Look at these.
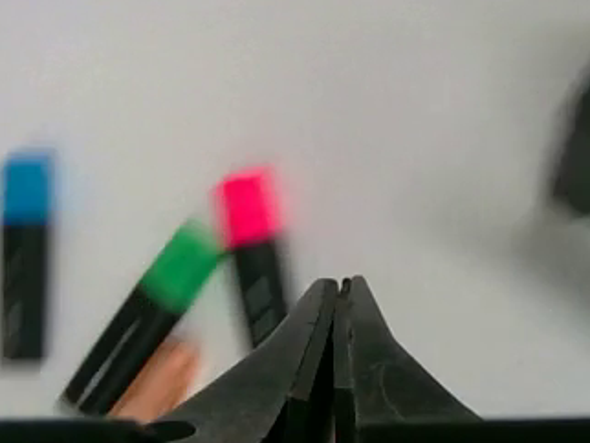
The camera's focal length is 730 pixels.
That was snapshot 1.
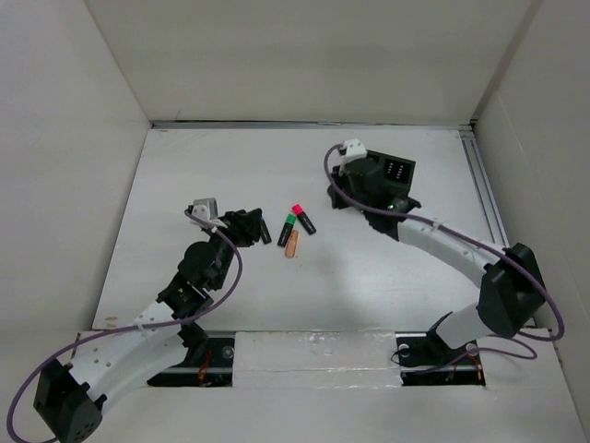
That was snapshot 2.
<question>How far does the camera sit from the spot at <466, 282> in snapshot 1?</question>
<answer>32.0cm</answer>
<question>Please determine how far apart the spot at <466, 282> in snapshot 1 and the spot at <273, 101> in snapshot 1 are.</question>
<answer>12.9cm</answer>
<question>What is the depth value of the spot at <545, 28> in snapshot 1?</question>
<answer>33.0cm</answer>
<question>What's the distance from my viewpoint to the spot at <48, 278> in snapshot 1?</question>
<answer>37.2cm</answer>
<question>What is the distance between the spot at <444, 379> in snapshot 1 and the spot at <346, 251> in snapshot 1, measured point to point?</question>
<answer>7.2cm</answer>
